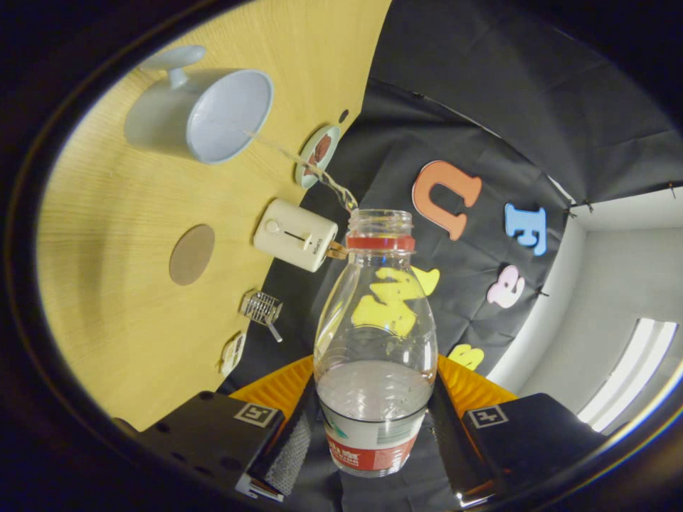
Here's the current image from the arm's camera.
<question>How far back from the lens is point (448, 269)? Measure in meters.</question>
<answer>0.887 meters</answer>
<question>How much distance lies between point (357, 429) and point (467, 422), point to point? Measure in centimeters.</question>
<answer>5.7 centimeters</answer>
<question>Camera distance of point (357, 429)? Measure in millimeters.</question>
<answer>84 millimeters</answer>
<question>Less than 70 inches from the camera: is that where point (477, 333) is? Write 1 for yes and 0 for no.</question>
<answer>1</answer>
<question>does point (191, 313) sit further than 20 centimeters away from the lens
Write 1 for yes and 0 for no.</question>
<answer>1</answer>
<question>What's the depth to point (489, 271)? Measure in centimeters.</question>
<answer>91.5 centimeters</answer>
